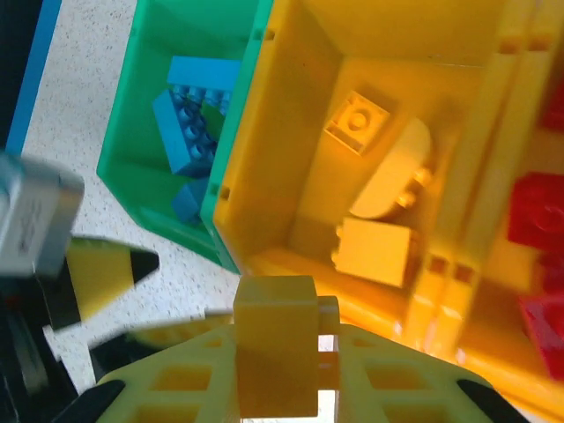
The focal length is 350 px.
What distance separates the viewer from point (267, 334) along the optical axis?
0.256 feet

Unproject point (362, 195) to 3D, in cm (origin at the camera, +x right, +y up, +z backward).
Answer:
(4.5, 1.1, -19.8)

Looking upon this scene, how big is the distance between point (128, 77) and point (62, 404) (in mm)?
205

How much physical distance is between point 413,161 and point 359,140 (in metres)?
0.05

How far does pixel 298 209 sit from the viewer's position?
250mm

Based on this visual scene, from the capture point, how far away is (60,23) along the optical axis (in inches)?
17.76

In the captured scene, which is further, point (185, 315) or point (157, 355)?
point (185, 315)

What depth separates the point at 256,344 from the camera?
0.257 feet

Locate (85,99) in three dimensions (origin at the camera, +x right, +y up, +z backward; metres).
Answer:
(-0.238, 0.139, -0.410)

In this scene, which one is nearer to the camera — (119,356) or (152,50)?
(119,356)

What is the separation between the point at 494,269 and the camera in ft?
0.62

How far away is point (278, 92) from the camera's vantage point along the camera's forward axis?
19.4cm

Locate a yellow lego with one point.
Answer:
[275, 326]

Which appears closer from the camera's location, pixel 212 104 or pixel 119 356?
pixel 119 356

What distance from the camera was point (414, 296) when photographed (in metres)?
0.14

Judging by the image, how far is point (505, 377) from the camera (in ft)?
0.49

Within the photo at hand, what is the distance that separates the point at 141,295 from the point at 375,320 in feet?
0.80

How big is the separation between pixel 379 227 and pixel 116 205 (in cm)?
28.9
